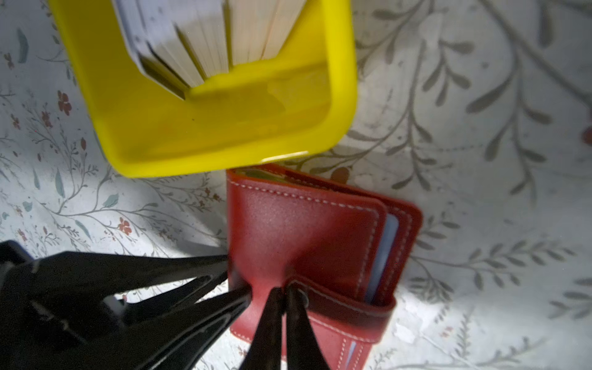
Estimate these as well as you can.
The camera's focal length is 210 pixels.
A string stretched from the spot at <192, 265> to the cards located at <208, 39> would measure 97 millimetres.
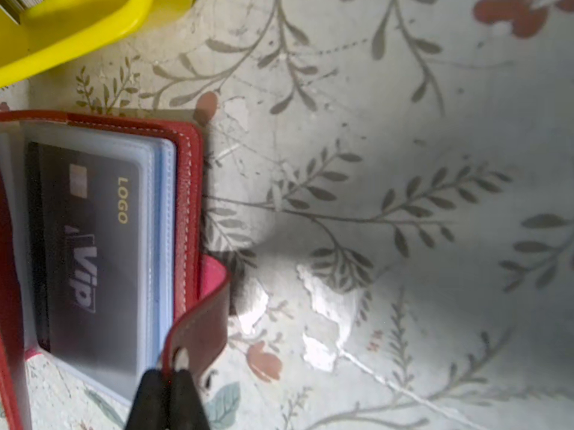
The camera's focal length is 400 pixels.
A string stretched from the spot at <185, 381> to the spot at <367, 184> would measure 67 millimetres.
